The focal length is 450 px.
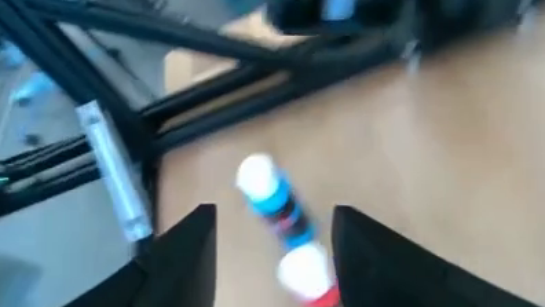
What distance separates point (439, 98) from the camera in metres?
0.425

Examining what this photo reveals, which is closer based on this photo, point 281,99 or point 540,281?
point 540,281

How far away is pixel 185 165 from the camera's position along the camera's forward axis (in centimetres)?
50.1

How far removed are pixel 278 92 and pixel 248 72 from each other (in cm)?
5.4

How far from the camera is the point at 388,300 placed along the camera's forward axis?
0.255ft

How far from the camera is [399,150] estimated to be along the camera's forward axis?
1.342 ft

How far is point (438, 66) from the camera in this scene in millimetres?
446

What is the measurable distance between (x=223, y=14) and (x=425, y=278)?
2.025 meters

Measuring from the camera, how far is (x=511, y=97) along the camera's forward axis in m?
0.398

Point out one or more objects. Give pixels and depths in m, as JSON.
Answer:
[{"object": "blue bottle", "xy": [267, 192], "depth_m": 0.331}, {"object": "red bottle", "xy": [308, 278], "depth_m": 0.268}]

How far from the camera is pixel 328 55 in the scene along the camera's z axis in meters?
0.465

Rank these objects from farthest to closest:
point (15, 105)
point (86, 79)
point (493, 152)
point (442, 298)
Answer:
1. point (15, 105)
2. point (86, 79)
3. point (493, 152)
4. point (442, 298)

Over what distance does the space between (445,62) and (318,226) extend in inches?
8.01

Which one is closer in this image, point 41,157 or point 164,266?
point 164,266

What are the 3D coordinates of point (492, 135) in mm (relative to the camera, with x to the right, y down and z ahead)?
(181, -15, 384)

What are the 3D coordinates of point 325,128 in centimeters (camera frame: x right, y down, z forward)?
(5.2, -2.5, 45.6)

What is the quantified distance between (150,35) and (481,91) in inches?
11.90

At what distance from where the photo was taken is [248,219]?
42.9cm
